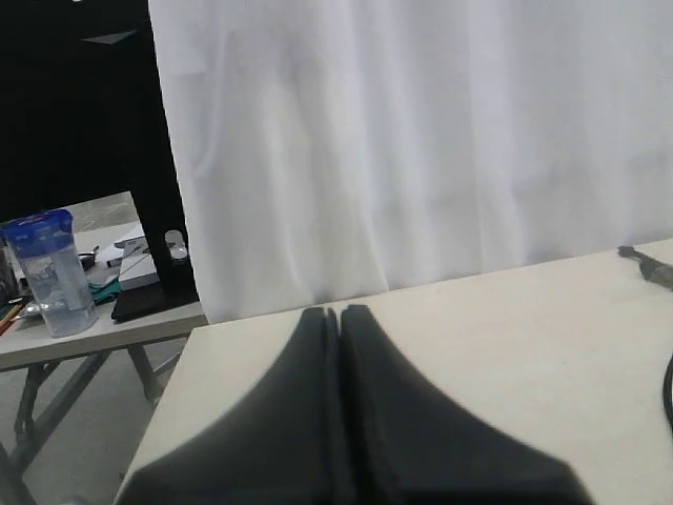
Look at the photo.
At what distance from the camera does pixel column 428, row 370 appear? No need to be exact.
About 0.52 m
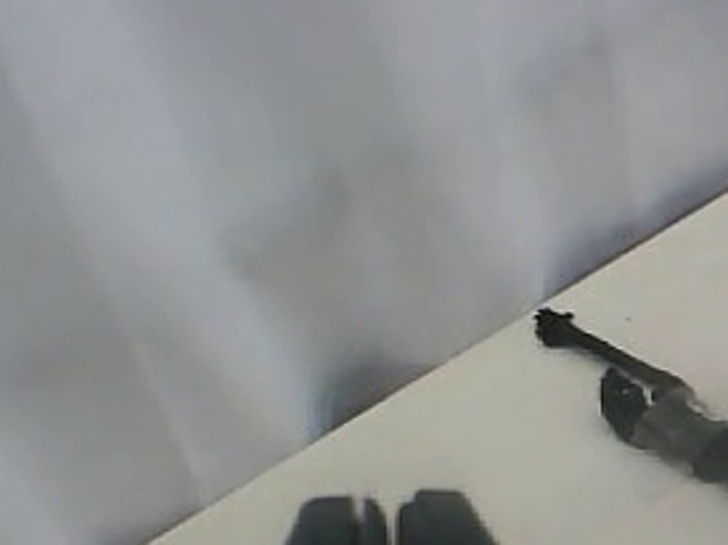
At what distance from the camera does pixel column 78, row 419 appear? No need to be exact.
About 0.54 m
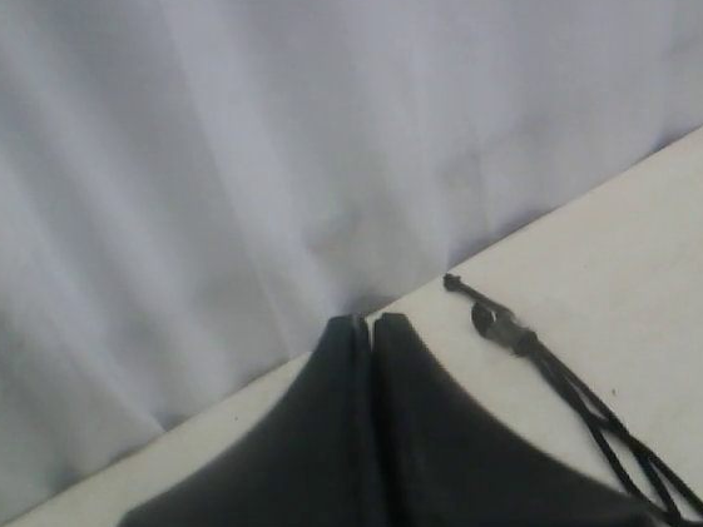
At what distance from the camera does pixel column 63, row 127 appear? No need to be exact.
About 0.43 m
